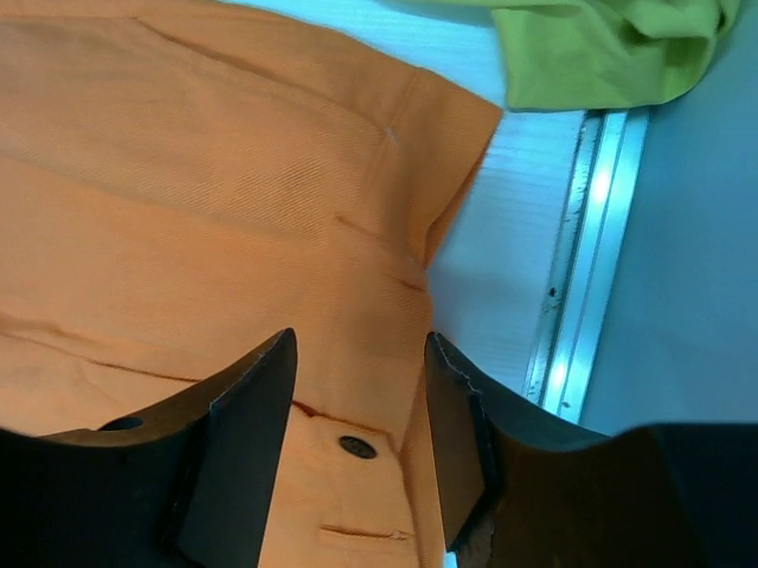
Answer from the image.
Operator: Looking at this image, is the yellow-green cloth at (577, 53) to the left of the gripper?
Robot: No
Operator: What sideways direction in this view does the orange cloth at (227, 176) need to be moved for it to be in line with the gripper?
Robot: Right
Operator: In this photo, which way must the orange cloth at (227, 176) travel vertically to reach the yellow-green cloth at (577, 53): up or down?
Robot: Up
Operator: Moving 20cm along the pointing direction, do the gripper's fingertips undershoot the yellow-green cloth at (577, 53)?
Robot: No
